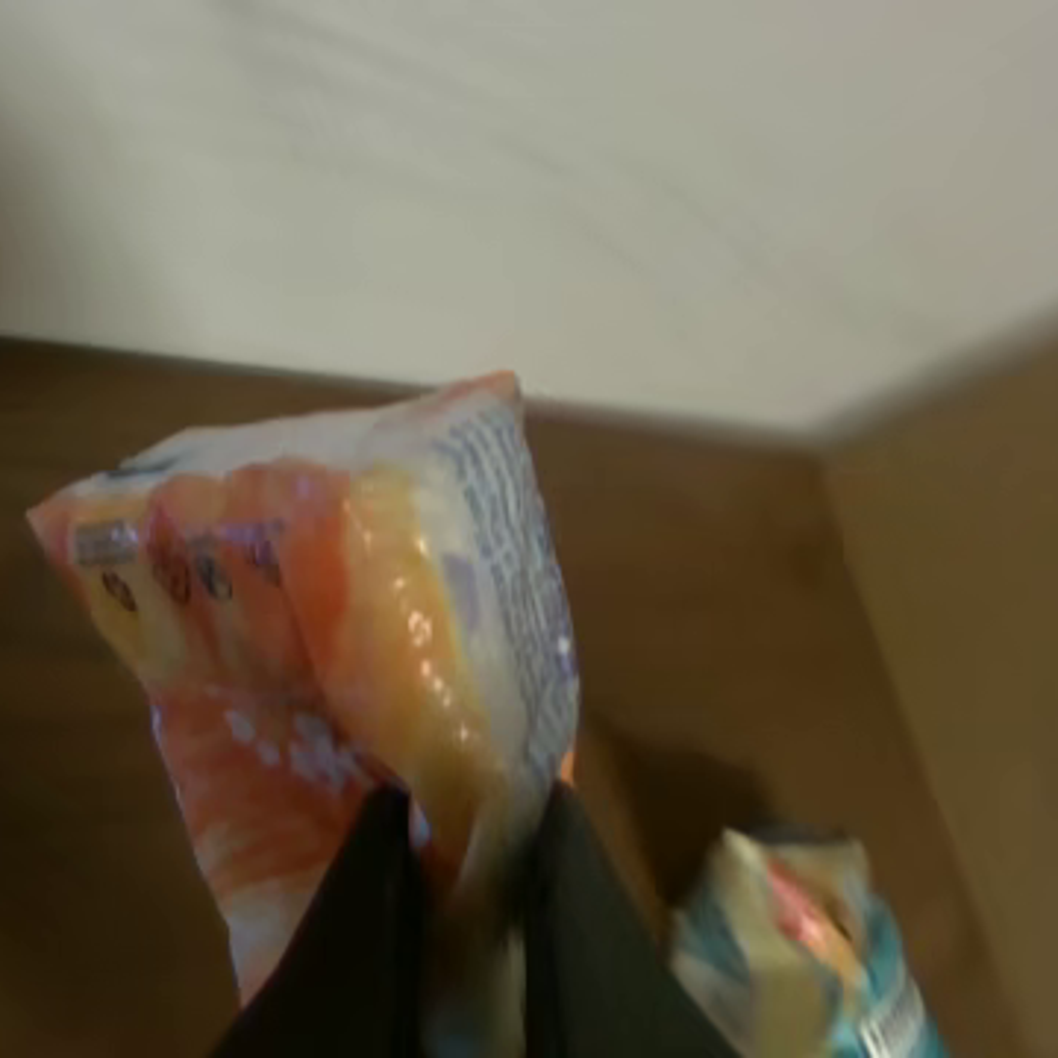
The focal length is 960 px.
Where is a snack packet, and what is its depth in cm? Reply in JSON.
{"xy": [792, 968], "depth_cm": 35.9}
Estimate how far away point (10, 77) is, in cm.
21.9
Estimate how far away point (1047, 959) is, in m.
0.545
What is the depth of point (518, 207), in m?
0.335
